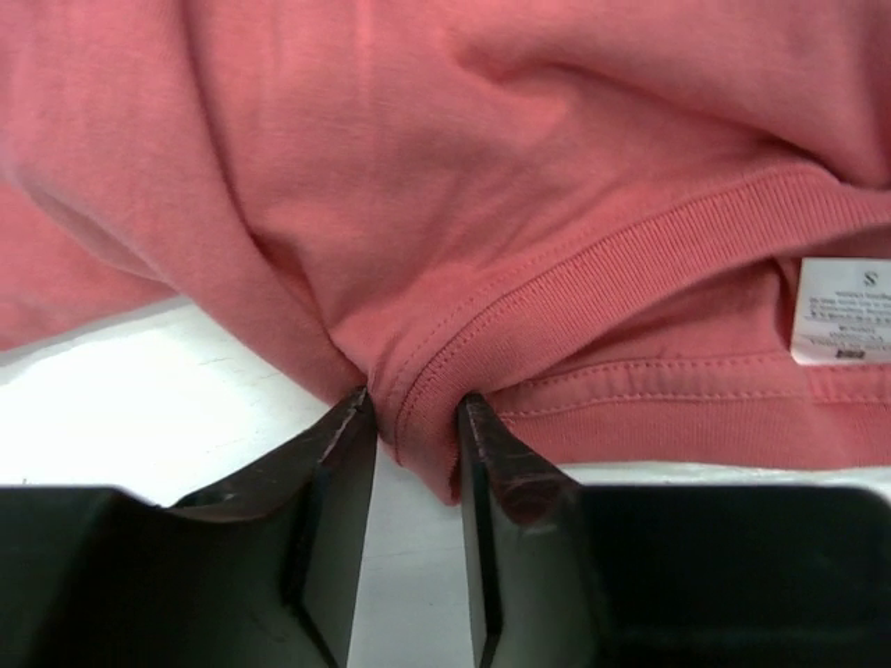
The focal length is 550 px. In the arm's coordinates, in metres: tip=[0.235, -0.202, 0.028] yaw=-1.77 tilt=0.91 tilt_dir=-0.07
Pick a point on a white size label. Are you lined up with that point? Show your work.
White size label: at (842, 309)
Going straight down, the gripper lands at: (415, 400)
Offset right in the picture ≈ 0.104 m
Offset up in the picture ≈ 0.024 m
Picture right, in the arm's axes = (cos(yaw), sin(yaw)) = (cos(-1.77), sin(-1.77)) = (-0.198, -0.980)
Picture up, in the arm's axes = (-sin(yaw), cos(yaw)) = (0.980, -0.198)
Move = offset right × picture right + offset up × picture up = 0.104 × (-0.198, -0.980) + 0.024 × (0.980, -0.198) = (0.003, -0.107) m
Target = tip + move = (0.235, -0.202) + (0.003, -0.107) = (0.238, -0.309) m
Distance to move = √(0.003² + (-0.107)²) = 0.107 m
Lined up (within 0.02 m)? 0.107 ≥ 0.02, so no
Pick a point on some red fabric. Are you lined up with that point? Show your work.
Red fabric: at (552, 208)
Going straight down, the gripper lands at: (415, 400)
Offset right in the picture ≈ 0.036 m
Offset up in the picture ≈ 0.048 m
Picture right, in the arm's axes = (cos(yaw), sin(yaw)) = (cos(-1.77), sin(-1.77)) = (-0.198, -0.980)
Picture up, in the arm's axes = (-sin(yaw), cos(yaw)) = (0.980, -0.198)
Move = offset right × picture right + offset up × picture up = 0.036 × (-0.198, -0.980) + 0.048 × (0.980, -0.198) = (0.040, -0.045) m
Target = tip + move = (0.235, -0.202) + (0.040, -0.045) = (0.275, -0.247) m
Distance to move = √(0.040² + (-0.045)²) = 0.060 m
Lined up (within 0.02 m)? 0.060 ≥ 0.02, so no
